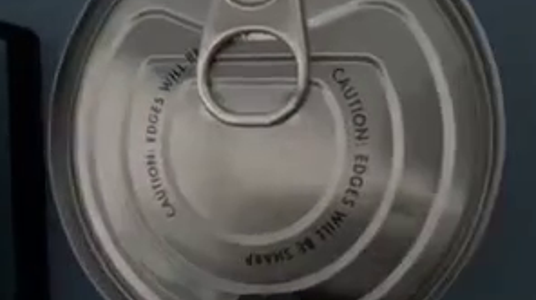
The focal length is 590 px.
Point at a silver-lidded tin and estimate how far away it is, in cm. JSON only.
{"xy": [276, 105], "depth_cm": 10.6}
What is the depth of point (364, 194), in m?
0.103
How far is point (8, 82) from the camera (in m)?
0.158
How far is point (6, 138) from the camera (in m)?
0.162
